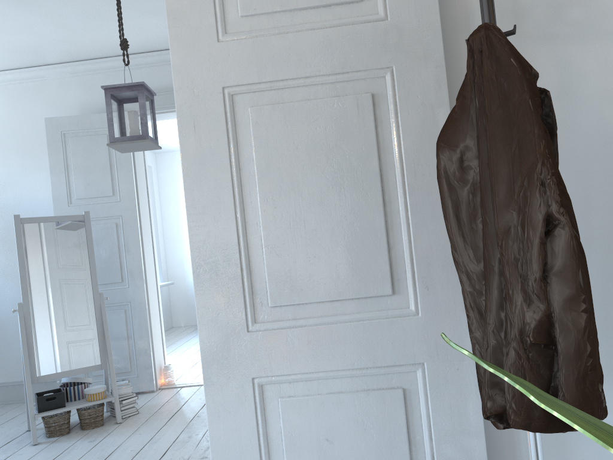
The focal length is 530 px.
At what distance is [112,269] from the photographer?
14.4 feet

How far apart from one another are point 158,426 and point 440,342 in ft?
9.02

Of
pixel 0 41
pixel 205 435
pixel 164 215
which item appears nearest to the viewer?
pixel 205 435

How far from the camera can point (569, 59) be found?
4.40ft

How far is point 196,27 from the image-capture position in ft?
4.30

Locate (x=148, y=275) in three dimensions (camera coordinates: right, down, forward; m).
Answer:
(-1.35, 0.30, 4.52)

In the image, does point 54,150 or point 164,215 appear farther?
point 164,215

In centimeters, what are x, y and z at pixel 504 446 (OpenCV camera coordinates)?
(50, 52, 135)

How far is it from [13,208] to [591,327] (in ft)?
15.7

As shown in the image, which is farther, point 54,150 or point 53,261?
point 54,150

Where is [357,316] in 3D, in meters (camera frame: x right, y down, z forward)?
(0.12, 0.19, 1.29)

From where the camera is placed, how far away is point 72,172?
4.38 metres

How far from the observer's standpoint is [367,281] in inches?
50.5

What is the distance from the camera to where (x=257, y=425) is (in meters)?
1.30

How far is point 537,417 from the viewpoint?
0.88 m

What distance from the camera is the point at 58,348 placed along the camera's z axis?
3.62 meters

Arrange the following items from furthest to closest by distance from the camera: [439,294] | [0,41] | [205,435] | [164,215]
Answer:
[164,215] > [0,41] > [205,435] > [439,294]

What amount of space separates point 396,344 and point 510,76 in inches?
26.0

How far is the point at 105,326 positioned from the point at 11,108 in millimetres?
2229

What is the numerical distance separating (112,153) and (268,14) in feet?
11.3

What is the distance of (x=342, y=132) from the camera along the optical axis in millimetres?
1289

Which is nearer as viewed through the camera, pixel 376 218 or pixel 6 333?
pixel 376 218

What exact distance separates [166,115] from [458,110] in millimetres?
3952
